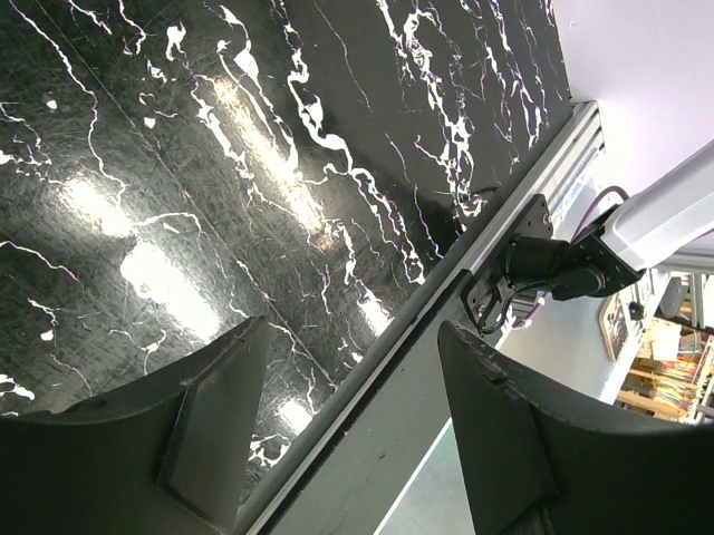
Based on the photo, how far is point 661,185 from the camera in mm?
372

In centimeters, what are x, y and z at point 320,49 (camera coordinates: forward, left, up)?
(33.2, 2.9, 17.1)

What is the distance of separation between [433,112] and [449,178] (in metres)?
0.07

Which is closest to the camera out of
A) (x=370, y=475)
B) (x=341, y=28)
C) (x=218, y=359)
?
(x=218, y=359)

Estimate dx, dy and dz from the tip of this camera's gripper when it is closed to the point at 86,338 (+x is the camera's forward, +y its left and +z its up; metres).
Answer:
(0.105, 0.159, -0.020)

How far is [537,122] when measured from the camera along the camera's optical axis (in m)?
0.55

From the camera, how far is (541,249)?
1.624 feet

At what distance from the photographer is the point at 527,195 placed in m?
0.56

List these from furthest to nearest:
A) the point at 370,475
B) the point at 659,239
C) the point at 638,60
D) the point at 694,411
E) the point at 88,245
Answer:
1. the point at 694,411
2. the point at 638,60
3. the point at 370,475
4. the point at 659,239
5. the point at 88,245

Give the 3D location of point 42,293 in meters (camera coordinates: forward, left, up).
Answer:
(0.238, 0.174, -0.012)

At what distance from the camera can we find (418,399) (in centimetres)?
46.2

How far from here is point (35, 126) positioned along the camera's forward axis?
22.5 cm

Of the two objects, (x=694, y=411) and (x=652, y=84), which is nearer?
(x=652, y=84)

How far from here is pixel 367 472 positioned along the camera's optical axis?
1.393 feet

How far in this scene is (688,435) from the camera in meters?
0.04

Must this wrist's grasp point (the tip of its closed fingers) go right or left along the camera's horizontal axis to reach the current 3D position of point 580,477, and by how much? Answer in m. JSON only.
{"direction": "right", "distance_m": 0.031}

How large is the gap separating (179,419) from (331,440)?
13.58 inches

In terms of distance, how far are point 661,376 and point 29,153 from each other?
11.335 ft

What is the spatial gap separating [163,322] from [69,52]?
0.16m

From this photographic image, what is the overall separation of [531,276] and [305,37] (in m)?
0.35

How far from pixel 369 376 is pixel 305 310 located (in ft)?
0.36

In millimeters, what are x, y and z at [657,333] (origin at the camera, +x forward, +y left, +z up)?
(2806, -1949, -406)

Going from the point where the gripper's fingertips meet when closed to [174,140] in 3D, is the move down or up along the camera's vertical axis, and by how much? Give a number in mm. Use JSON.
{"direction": "up", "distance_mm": 101}

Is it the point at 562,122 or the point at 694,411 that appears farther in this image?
the point at 694,411

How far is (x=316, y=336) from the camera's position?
366 millimetres

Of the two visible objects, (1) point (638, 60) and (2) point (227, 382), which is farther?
(1) point (638, 60)

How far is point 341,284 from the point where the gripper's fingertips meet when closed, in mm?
229
